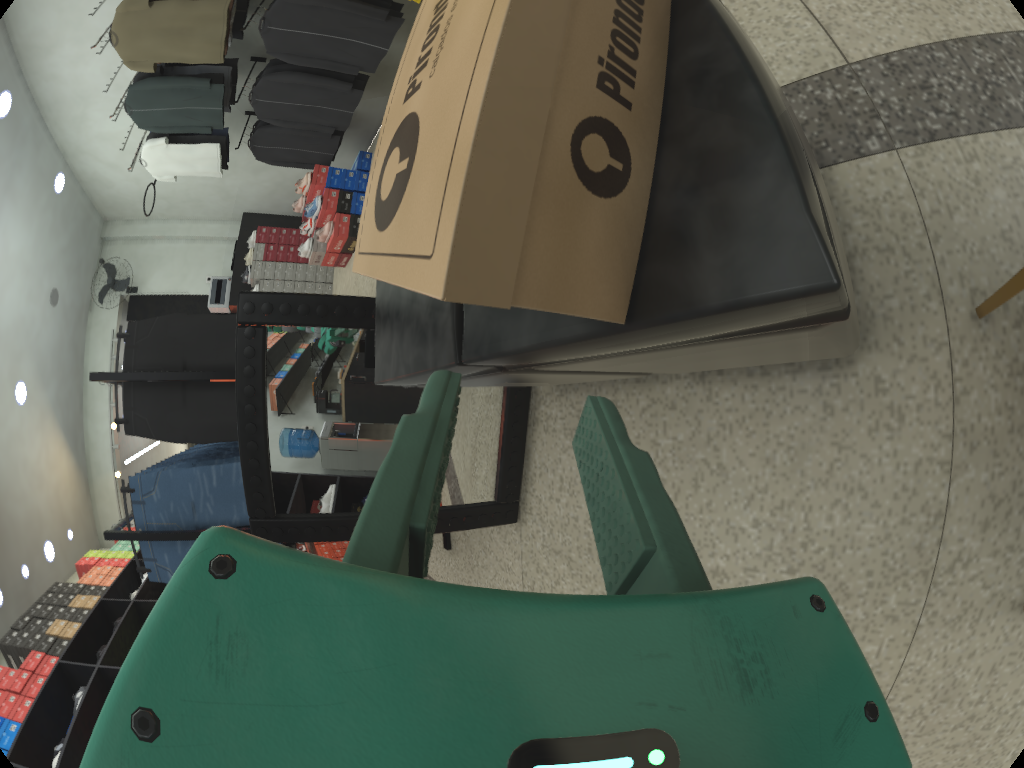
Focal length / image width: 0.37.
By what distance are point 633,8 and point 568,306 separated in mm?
201

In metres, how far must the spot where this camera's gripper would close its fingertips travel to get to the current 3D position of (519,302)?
0.048

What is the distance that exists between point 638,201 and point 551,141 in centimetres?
6.9

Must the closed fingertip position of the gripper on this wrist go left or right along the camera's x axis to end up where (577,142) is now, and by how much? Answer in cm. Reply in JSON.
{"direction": "right", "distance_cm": 2.9}

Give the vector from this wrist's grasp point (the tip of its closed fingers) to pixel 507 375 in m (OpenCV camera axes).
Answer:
(-0.008, -0.016, 0.335)

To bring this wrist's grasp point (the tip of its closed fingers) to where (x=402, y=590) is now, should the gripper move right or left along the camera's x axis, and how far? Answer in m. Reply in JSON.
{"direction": "left", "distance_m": 0.016}

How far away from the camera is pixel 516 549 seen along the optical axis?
1.022 metres

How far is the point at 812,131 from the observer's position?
37.0cm

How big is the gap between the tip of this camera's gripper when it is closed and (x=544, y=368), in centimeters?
26.2

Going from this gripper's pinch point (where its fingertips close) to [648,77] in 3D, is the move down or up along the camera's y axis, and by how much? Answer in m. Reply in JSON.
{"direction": "up", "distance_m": 0.190}

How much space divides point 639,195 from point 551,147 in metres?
0.068

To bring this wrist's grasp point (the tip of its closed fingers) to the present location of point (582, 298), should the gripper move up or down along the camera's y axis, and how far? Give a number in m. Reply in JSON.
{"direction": "up", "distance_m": 0.049}

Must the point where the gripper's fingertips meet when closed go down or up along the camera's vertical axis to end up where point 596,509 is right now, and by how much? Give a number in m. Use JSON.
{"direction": "down", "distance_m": 0.031}

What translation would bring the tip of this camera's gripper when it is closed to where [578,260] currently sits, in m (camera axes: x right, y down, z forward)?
(0.031, -0.067, 0.035)

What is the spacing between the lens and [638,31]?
14.9cm

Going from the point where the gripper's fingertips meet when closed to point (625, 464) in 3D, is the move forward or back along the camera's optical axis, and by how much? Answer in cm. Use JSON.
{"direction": "back", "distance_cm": 4.8}

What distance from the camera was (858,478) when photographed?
0.363 m

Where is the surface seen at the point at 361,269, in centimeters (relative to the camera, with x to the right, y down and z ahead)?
(-11.7, -8.9, 26.9)

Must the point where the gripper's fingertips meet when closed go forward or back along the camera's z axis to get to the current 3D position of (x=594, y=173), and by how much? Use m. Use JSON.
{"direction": "forward", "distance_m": 0.023}

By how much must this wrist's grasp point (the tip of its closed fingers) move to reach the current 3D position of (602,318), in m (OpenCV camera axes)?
(0.048, -0.041, 0.058)
